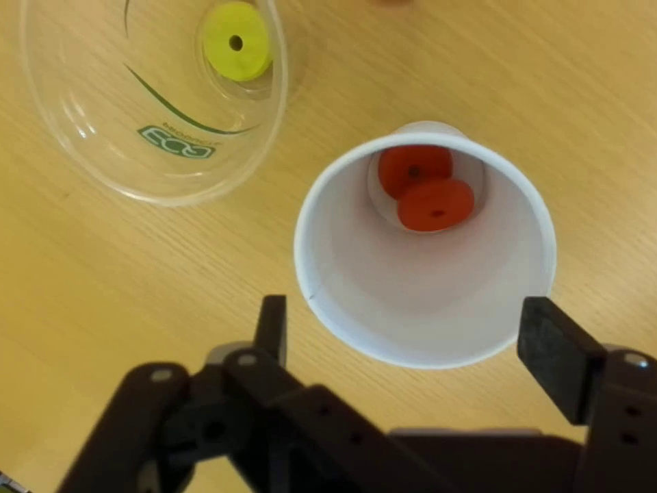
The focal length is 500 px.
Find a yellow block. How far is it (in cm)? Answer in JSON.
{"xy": [236, 61], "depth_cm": 25.6}
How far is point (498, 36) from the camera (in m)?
0.24
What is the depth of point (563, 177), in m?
0.26
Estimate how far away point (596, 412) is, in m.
0.09
